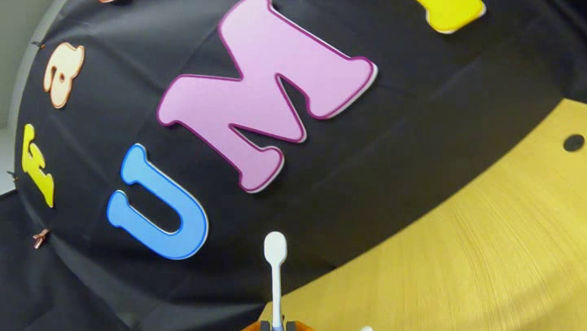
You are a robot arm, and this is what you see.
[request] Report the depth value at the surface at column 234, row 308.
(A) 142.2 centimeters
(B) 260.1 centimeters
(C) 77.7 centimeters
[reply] C
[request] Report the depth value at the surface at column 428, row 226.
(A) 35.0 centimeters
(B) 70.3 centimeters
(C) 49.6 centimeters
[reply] C
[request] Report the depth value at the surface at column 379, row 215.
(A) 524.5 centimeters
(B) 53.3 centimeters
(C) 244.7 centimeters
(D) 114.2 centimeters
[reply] B
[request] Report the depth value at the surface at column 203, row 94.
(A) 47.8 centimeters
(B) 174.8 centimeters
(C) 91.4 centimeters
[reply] A
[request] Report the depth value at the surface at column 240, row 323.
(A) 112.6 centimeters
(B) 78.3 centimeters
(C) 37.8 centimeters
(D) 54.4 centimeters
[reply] B
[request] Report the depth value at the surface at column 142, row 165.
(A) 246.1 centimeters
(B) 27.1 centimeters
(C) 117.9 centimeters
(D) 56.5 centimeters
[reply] D
